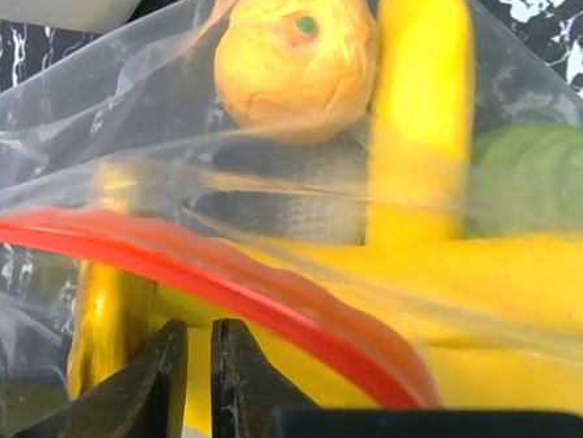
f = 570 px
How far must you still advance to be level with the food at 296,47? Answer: 9.4 centimeters
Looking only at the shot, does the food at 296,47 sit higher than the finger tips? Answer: yes
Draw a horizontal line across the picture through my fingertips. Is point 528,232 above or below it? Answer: above
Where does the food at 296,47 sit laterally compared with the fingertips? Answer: right 3.2 centimeters
